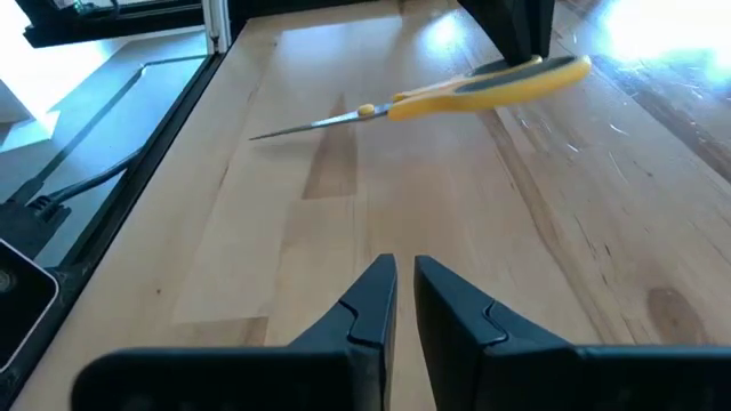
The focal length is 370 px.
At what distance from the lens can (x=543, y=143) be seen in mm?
215

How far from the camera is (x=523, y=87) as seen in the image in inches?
6.46

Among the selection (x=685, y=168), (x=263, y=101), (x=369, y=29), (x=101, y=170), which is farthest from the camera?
(x=369, y=29)

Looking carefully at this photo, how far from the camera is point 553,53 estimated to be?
0.976ft

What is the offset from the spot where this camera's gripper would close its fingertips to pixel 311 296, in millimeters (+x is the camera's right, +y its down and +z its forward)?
(-37, 19, 48)

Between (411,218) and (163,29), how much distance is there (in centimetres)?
46.3

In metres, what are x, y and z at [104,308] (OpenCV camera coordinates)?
(-0.120, 0.045, 0.164)

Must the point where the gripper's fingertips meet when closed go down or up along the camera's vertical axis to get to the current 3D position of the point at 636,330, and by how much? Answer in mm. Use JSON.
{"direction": "down", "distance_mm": 26}

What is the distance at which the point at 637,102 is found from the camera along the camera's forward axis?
0.770ft

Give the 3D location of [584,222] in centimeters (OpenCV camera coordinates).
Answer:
(9.7, 0.7, 16.9)

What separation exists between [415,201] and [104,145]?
0.240 metres

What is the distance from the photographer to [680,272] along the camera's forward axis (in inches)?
5.75

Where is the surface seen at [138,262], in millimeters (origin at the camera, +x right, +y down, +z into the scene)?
(-116, 27, 182)

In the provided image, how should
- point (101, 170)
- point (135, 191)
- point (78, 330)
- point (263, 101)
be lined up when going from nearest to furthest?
1. point (78, 330)
2. point (135, 191)
3. point (101, 170)
4. point (263, 101)

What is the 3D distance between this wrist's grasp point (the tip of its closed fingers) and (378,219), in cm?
7.7

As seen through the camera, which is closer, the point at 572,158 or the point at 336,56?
the point at 572,158

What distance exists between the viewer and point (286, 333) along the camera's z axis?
14.5cm

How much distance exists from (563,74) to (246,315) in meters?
0.173

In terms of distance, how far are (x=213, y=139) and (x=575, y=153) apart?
23.1 cm

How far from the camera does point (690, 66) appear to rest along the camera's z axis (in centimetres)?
25.9

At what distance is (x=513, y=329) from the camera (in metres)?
0.064

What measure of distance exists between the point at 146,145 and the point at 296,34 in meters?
0.208

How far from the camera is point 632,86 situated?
24.9cm

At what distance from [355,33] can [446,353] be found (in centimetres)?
36.7

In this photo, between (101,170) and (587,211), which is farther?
(101,170)

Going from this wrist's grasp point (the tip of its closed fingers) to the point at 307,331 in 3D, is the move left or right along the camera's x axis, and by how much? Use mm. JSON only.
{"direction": "left", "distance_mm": 22}

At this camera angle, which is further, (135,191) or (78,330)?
(135,191)
